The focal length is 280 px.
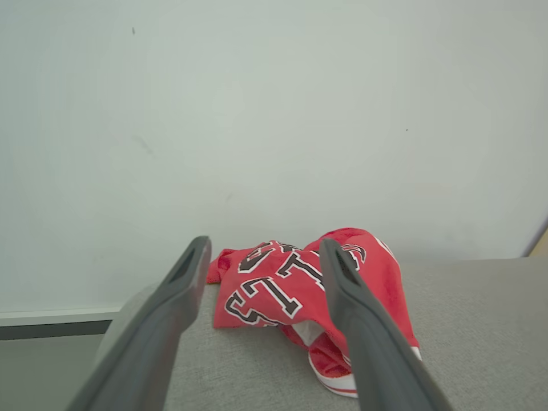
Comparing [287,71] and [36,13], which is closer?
[36,13]

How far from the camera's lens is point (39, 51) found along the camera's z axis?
37.8 centimetres

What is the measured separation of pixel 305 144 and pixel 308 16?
0.210 meters

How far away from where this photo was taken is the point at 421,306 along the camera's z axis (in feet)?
1.090

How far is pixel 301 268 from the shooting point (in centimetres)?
22.3

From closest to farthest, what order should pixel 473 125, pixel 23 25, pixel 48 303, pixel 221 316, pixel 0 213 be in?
pixel 221 316 → pixel 23 25 → pixel 0 213 → pixel 48 303 → pixel 473 125

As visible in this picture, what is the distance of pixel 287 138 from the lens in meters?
0.552

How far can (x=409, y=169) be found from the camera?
681 millimetres

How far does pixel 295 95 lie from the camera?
1.709 ft

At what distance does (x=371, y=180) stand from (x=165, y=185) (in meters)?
0.451

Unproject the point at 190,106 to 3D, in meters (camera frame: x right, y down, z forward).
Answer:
(-0.138, -0.163, 0.472)

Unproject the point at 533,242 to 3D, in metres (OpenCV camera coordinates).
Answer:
(1.009, 0.141, 1.061)

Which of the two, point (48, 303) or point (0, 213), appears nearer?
point (0, 213)

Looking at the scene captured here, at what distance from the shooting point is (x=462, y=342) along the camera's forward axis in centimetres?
28.6

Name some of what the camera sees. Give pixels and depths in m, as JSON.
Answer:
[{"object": "lettered jersey", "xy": [269, 291], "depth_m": 0.212}, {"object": "wall", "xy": [246, 114], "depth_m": 0.508}]

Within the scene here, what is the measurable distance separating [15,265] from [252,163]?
473 mm

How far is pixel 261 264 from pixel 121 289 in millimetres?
467

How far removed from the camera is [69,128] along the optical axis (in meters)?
0.426
